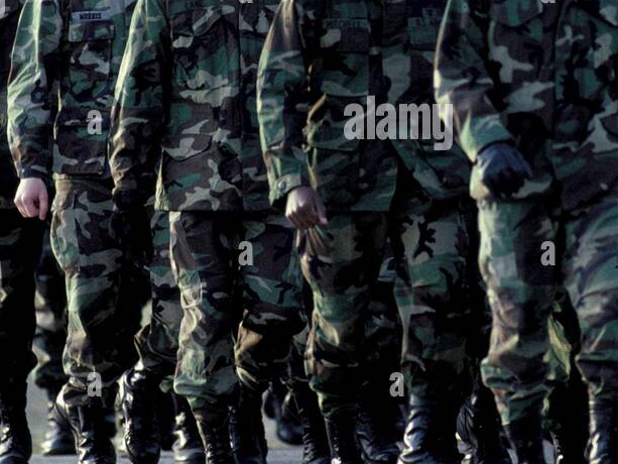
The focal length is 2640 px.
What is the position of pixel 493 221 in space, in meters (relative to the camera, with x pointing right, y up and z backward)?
(0.74, 0.04, -10.63)

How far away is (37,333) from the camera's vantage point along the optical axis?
14.7 metres

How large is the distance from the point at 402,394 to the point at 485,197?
3696 mm

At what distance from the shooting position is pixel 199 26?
11.8 meters

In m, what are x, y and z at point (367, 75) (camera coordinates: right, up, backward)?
(0.25, 0.68, -11.49)

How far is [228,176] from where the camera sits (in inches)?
460

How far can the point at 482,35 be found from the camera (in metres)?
10.7

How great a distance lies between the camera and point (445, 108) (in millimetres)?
10588

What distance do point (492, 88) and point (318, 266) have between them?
1.33 meters

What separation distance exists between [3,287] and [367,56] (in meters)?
2.82

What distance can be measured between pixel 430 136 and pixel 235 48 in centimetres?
104

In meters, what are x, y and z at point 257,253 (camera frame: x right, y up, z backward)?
(-0.23, -0.10, -11.77)

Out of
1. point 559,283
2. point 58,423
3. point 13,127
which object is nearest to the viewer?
point 559,283

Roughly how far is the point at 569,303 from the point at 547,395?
1.43ft

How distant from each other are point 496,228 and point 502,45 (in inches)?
29.5

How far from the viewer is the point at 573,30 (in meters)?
10.7

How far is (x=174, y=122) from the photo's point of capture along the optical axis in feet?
39.0

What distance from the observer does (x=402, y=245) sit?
11505 mm

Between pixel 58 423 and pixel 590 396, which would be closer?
pixel 590 396

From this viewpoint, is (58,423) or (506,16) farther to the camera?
(58,423)

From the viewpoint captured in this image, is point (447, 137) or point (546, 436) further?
point (546, 436)

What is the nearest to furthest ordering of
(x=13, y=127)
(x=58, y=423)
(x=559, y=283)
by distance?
1. (x=559, y=283)
2. (x=13, y=127)
3. (x=58, y=423)

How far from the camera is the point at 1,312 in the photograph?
1335 centimetres
